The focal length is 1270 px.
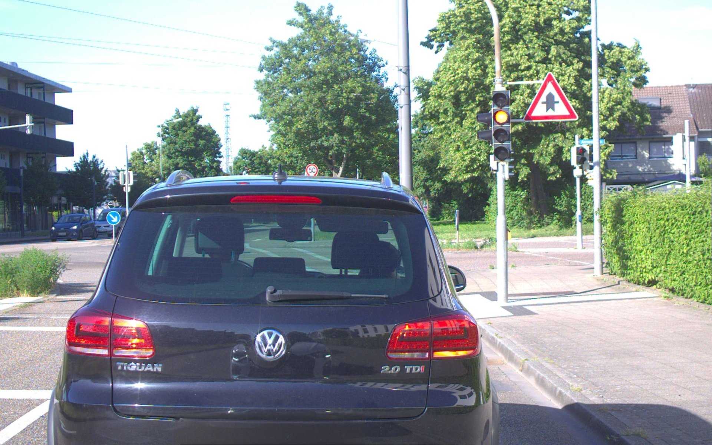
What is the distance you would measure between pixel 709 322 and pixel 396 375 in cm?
1139

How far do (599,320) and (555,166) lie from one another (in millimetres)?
33560

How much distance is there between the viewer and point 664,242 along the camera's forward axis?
19777 mm

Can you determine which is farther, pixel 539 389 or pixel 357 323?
pixel 539 389

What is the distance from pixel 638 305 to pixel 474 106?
32138 mm

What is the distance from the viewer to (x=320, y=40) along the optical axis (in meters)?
67.0

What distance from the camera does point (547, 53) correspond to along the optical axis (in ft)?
162

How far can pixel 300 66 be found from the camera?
68175 mm

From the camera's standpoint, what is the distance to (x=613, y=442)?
8339 mm

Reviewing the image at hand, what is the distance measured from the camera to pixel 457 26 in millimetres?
51808

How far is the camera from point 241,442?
4.68 metres

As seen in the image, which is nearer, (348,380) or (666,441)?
(348,380)

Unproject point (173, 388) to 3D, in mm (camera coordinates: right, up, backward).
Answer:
(-667, -625, -4705)

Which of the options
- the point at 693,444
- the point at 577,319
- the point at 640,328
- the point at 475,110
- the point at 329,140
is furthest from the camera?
the point at 329,140

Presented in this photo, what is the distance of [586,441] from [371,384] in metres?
4.31

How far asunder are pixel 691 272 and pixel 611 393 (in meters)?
8.97

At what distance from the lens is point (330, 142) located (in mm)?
67729

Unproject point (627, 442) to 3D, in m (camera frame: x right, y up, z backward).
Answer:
(1.73, -1.41, -8.02)

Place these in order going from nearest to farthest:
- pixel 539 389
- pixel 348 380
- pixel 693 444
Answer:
1. pixel 348 380
2. pixel 693 444
3. pixel 539 389

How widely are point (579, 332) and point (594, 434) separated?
563 centimetres

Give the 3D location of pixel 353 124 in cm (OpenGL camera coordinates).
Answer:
(-1, 499, -6804)

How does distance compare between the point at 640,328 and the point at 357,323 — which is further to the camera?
the point at 640,328

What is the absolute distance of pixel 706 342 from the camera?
13101 millimetres
